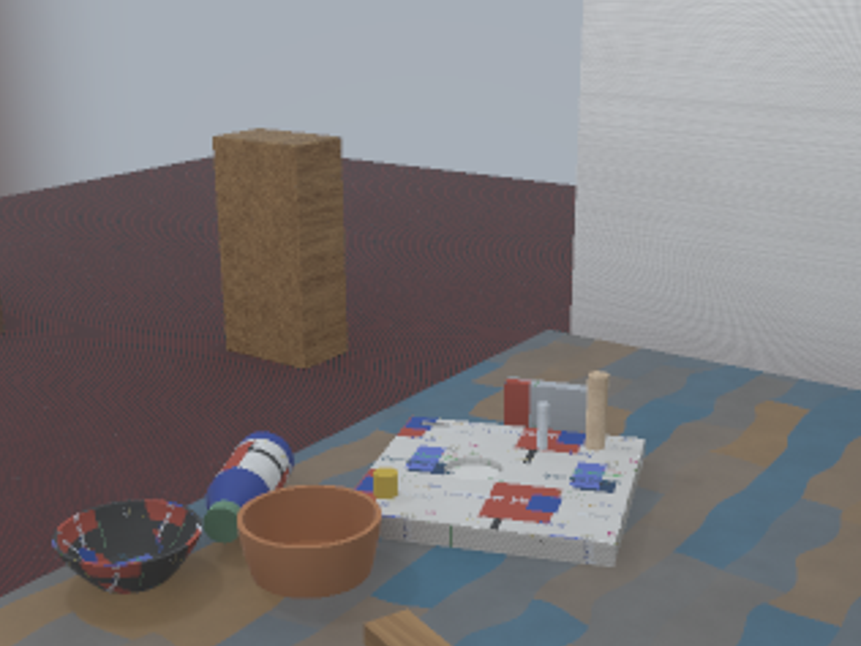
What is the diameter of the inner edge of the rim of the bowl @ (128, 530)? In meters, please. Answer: 0.101
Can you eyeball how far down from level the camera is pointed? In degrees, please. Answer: 17
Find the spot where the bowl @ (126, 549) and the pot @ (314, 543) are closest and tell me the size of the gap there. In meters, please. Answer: 0.027
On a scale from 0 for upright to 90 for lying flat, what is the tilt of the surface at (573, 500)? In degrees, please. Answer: 90
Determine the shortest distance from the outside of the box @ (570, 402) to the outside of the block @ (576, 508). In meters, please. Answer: 0.039
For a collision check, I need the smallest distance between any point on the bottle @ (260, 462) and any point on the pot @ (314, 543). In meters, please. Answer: 0.007
